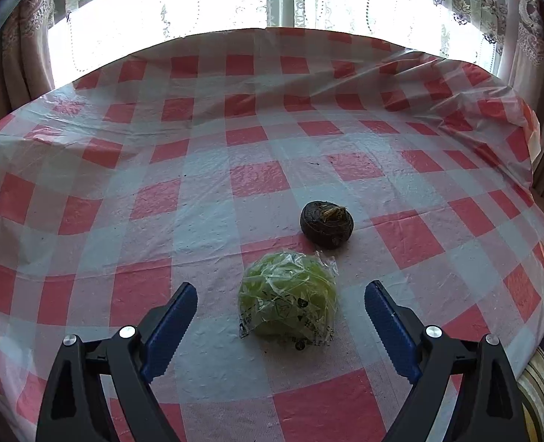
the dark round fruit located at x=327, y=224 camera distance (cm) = 16.3
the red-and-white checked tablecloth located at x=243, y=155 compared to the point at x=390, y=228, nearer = point at x=390, y=228
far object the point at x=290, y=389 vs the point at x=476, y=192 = point at x=476, y=192
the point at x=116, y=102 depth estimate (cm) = 32.0
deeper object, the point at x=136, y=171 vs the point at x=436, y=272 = point at x=136, y=171
